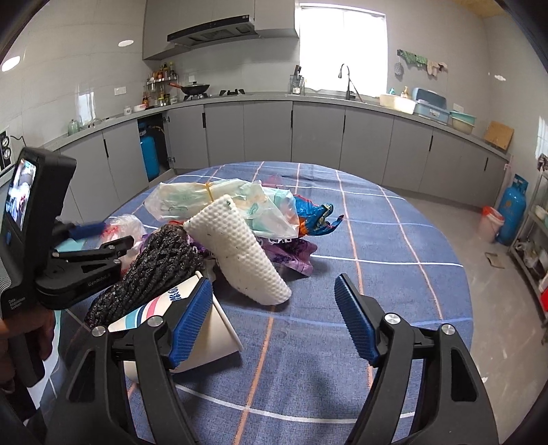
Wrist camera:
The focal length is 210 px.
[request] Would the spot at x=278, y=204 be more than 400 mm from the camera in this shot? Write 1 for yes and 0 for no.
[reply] 0
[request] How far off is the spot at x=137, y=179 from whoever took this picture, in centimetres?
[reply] 159.0 cm
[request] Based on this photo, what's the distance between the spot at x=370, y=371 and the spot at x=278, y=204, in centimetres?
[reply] 17.2 cm
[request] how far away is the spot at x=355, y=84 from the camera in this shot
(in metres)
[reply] 1.735 m
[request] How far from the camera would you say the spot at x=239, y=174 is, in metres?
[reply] 0.452 m
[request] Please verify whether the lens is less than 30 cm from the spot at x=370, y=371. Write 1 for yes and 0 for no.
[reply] 1
